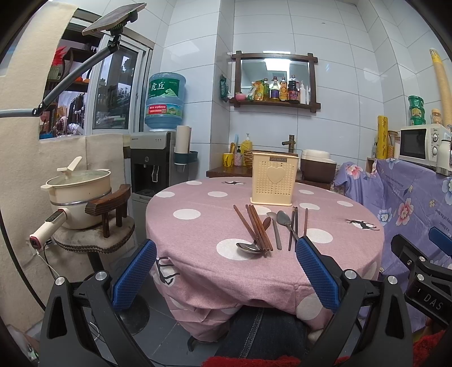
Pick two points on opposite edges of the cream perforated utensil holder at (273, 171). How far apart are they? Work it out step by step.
Physical size ≈ 13.3 cm
Opposite edges: (252, 177), (295, 180)
Size in pixels = sqrt((295 - 252)^2 + (180 - 177)^2) = 43 px
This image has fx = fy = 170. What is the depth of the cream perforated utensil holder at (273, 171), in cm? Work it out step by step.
Distance = focal length * physical size / size in pixels = 170 * 13.3 / 43 = 52.6 cm
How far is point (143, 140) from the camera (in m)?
0.963
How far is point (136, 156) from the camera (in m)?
1.014
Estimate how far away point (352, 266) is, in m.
0.220
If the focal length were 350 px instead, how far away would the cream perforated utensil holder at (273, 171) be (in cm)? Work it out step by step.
Distance = focal length * physical size / size in pixels = 350 * 13.3 / 43 = 108.3 cm
